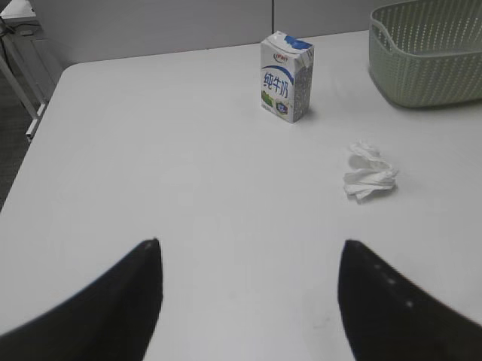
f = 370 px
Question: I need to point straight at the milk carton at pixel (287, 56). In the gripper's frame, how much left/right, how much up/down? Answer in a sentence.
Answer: The sideways and vertical offset from the gripper's axis to the milk carton at pixel (287, 56) is 51 mm to the right and 38 mm up.

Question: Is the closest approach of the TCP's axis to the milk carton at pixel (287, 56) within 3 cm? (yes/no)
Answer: No

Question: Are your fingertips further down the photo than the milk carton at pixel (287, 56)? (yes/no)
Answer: Yes.

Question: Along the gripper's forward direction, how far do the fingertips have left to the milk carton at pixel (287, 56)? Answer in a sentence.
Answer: The remaining forward travel before the fingers are even with the milk carton at pixel (287, 56) is 367 mm.

